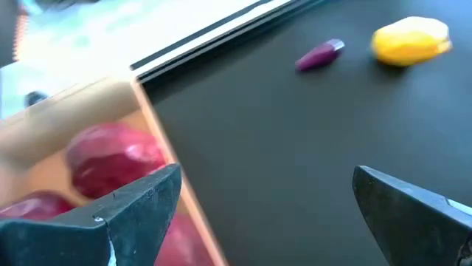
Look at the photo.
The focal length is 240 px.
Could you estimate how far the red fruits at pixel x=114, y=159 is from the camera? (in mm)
216 millimetres
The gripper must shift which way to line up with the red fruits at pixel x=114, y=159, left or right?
left
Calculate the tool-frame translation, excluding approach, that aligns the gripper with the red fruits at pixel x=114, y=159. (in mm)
123 millimetres left and 39 millimetres down
